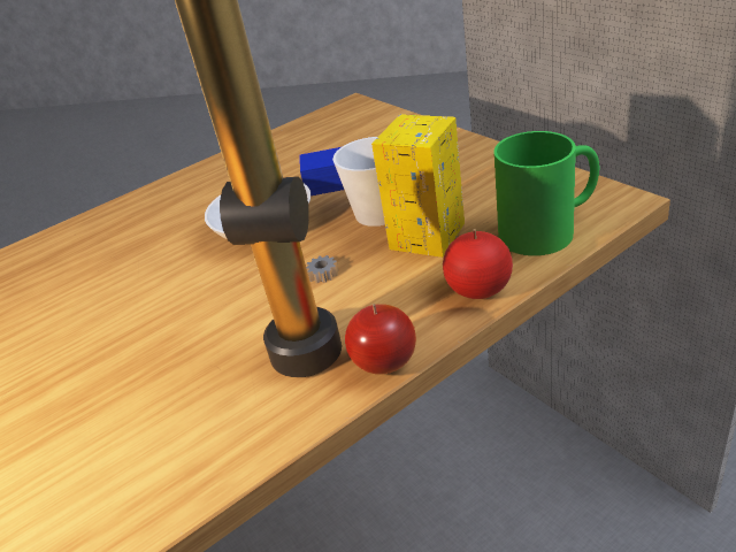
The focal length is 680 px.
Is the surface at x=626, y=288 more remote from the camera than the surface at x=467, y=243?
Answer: yes
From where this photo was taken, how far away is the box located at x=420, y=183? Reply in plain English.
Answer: Measured from the camera, the box located at x=420, y=183 is 27.2 inches away.
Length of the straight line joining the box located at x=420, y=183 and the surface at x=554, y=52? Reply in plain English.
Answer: Straight-line distance, the box located at x=420, y=183 to the surface at x=554, y=52: 23.2 inches.
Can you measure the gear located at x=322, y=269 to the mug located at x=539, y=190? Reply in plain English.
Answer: The real-world distance between the gear located at x=322, y=269 and the mug located at x=539, y=190 is approximately 9.5 inches.
